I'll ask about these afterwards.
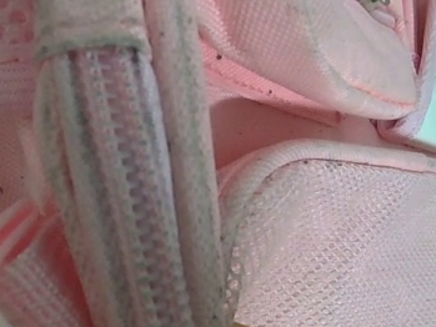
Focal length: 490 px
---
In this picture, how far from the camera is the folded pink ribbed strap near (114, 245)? 6.1 centimetres.
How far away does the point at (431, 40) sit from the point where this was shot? 18.4 centimetres.
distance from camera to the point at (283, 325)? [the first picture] 11.6 centimetres.
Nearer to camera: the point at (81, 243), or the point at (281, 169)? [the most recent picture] The point at (81, 243).
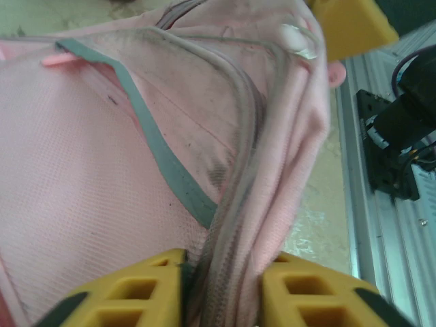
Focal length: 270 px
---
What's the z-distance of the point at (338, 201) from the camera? 31.3 centimetres.
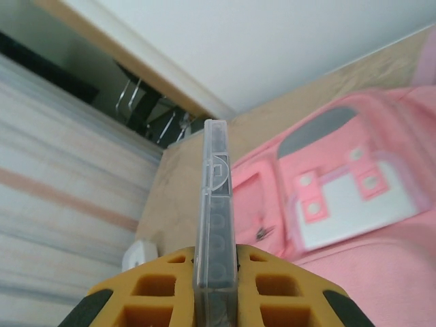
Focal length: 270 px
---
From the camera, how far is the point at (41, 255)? 65.1 centimetres.
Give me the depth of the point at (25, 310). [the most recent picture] 61.2 centimetres.
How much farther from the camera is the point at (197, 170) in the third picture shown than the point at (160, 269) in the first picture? 60.8 centimetres.
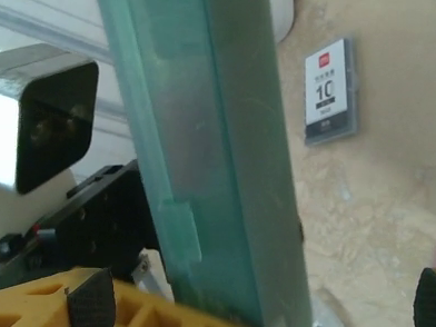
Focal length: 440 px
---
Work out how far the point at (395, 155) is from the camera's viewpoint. 30.2 centimetres.
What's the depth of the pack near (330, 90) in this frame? 35.2 centimetres.
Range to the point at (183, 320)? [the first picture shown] 6.2 centimetres.
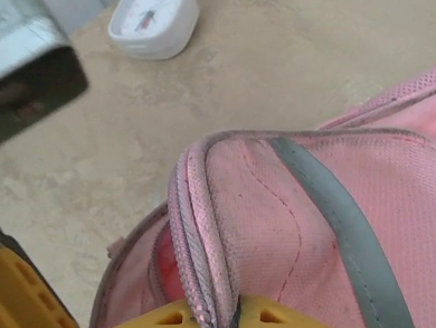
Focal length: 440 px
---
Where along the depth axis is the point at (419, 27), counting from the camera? 39.9 centimetres.
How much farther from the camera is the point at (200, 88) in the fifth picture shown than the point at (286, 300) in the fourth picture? 30.3 centimetres.
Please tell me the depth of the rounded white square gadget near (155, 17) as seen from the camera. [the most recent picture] 49.0 centimetres.
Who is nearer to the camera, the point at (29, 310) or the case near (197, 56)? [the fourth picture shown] The point at (29, 310).
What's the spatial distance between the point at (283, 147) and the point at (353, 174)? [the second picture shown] 31.6 centimetres.
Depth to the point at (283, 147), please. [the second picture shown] 7.6 centimetres.
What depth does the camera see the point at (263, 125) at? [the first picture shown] 13.5 centimetres.
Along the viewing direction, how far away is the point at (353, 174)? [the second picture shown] 34.6 centimetres.
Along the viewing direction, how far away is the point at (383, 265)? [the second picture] 28.2 centimetres.
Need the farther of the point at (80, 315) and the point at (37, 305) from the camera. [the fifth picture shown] The point at (80, 315).
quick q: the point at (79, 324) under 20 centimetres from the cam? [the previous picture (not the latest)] Yes.
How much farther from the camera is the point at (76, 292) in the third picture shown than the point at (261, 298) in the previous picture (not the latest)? 55.1 centimetres.
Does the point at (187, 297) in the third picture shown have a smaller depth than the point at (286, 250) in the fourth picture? Yes.
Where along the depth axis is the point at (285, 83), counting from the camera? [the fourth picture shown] 42.5 centimetres.
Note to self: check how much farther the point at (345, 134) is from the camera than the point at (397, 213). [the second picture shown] 5.7 centimetres.
